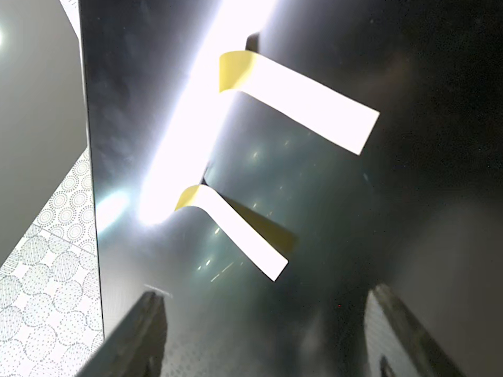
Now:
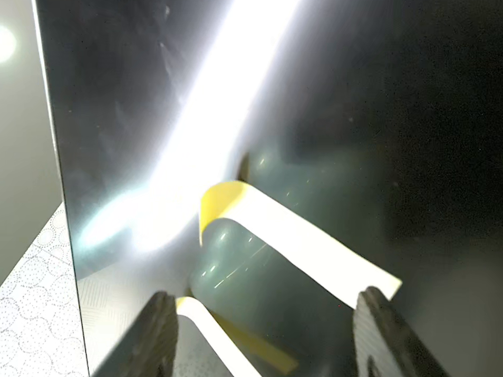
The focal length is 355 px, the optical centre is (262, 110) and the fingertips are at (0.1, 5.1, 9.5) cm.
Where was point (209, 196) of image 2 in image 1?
[223, 63]
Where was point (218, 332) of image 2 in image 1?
[230, 214]
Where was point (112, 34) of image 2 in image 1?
out of view
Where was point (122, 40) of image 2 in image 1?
out of view
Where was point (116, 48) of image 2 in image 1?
out of view
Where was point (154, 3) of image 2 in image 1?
out of view
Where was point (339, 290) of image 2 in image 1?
[336, 139]
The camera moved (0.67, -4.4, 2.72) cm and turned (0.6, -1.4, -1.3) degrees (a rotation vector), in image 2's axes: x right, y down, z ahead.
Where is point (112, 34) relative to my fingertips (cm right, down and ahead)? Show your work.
Match in image 1: out of view, so can't triangulate
Depth: about 12.3 cm
Right of the camera = (x - centre x) * depth / focal length = (112 - 262) * 12.3 / 355 = -5.2 cm
Down from the camera = (y - centre y) * depth / focal length = (34 - 110) * 12.3 / 355 = -2.6 cm
From the fingertips = (right, down, depth) - fingertips = (-5.2, -2.6, 12.3) - (0.1, 5.1, 9.5) = (-5.3, -7.7, 2.8) cm
Between the fingers? no
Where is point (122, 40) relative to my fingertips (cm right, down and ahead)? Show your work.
Match in image 1: out of view, so can't triangulate
Depth: about 12.1 cm
Right of the camera: about -4.8 cm
Down from the camera: about -2.2 cm
From the fingertips = (right, down, depth) - fingertips = (-4.8, -2.2, 12.1) - (0.1, 5.1, 9.5) = (-4.9, -7.3, 2.6) cm
Between the fingers? no
